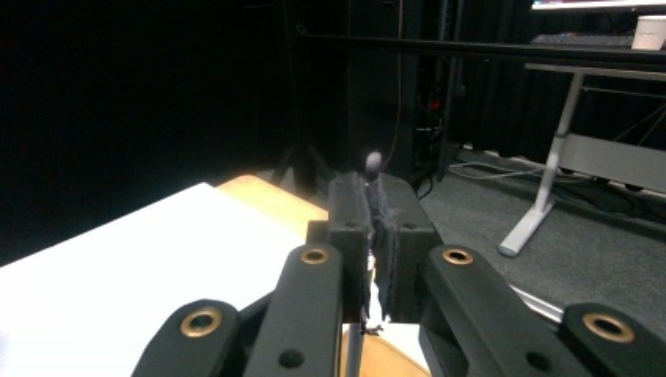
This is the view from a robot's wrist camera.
the spot at (203,99) depth from viewpoint:
123cm.
the spot at (40,164) depth from viewpoint:
88cm.
the spot at (117,19) depth from viewpoint:
93cm.
the spot at (404,102) depth from viewpoint:
156cm.
the spot at (644,272) depth from viewpoint:
123cm.
